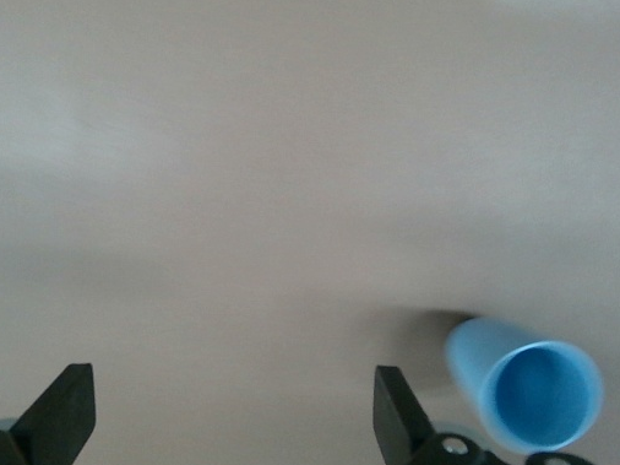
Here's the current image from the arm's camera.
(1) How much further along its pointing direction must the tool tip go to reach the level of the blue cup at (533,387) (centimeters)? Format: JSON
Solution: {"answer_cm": 20.0}
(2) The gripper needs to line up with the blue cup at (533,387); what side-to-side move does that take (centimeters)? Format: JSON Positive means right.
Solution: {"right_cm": 22.3}
